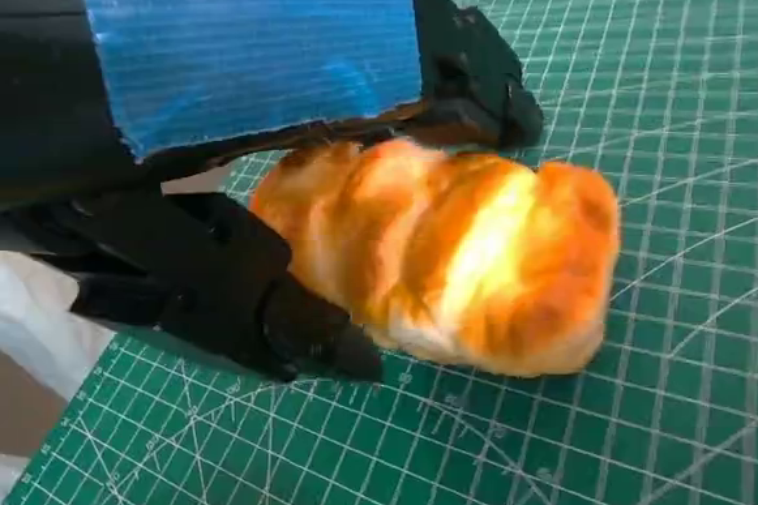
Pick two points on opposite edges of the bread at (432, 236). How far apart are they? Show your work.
True size ≈ 5.6 cm
Edges: (415, 356), (445, 151)
Size in pixels = √((445 − 415)² + (356 − 151)²) = 207 px
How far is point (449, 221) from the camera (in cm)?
12.6
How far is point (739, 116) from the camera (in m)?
0.163
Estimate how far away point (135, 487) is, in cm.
15.9
